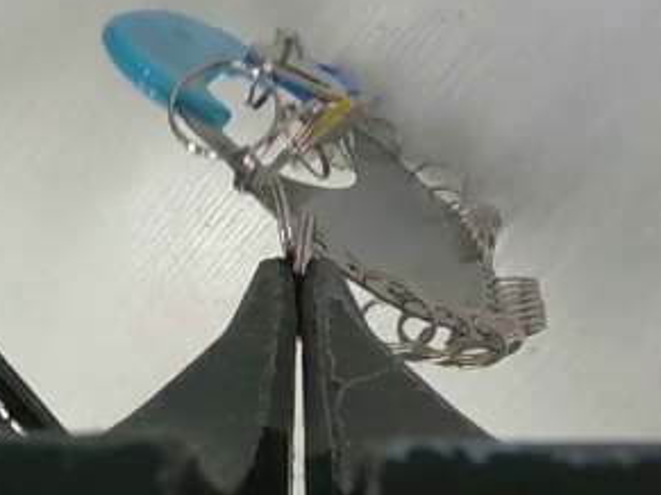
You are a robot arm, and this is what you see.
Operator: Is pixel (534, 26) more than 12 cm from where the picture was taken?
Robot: yes
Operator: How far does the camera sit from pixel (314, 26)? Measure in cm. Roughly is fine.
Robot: 33
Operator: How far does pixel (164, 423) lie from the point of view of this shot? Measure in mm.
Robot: 82
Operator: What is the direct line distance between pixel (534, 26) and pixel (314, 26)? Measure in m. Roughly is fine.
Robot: 0.08
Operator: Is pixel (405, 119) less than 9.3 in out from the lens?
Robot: no
